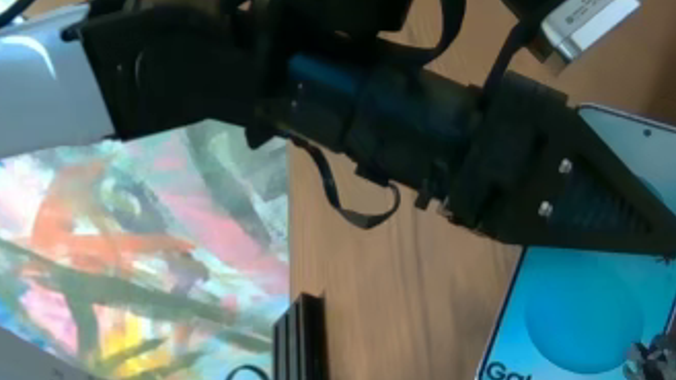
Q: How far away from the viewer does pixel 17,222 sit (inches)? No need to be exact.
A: Pixel 17,222 sits about 41 inches away.
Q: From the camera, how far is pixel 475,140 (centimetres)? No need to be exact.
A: Estimated at 29 centimetres.
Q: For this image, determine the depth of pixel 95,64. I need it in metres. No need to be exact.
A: About 0.27 metres.
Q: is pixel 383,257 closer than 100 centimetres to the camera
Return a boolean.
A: true
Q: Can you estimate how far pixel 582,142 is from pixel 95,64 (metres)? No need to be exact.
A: approx 0.21 metres
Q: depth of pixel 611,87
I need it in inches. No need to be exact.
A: I'd estimate 16 inches.
